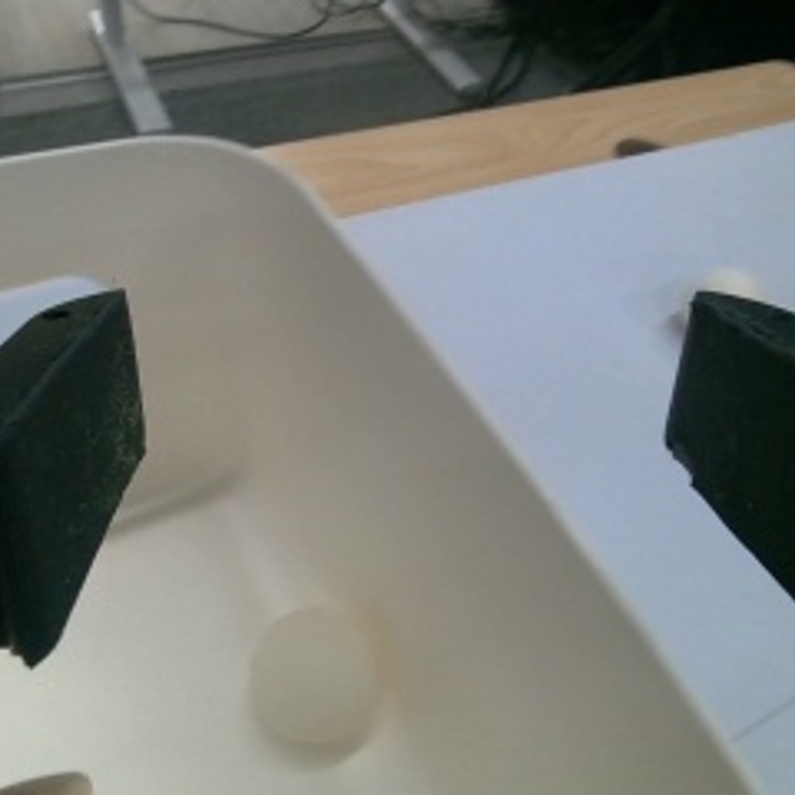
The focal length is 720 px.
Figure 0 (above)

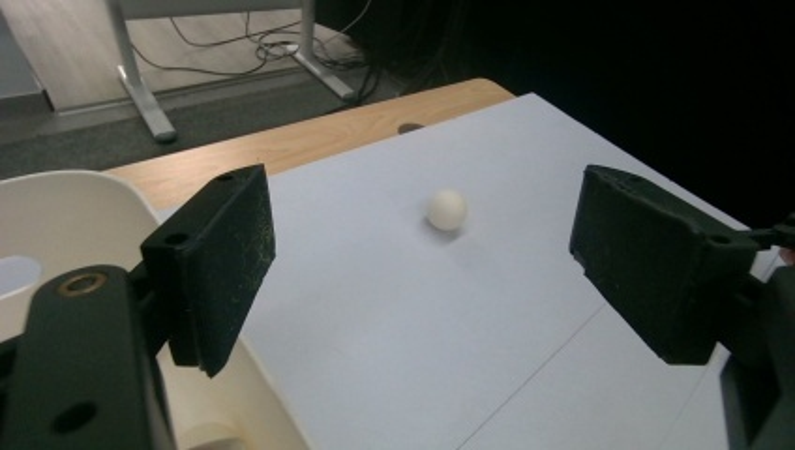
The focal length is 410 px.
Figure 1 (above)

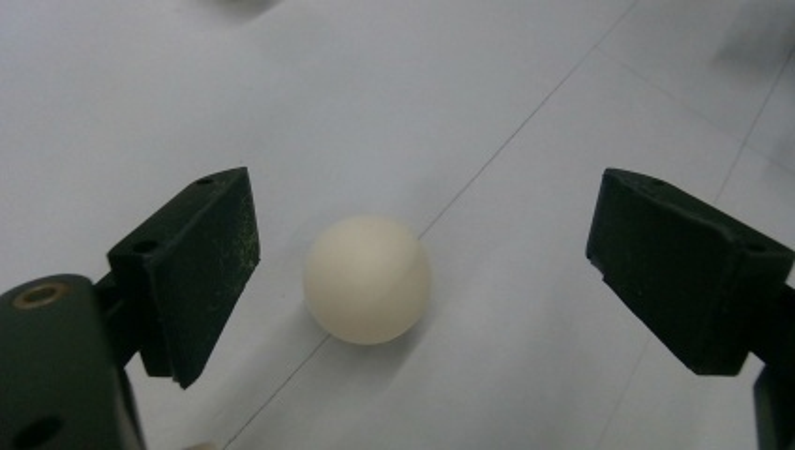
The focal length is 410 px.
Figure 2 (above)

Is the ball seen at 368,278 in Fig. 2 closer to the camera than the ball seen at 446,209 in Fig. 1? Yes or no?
yes
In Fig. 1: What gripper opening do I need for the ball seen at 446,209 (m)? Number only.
0.038
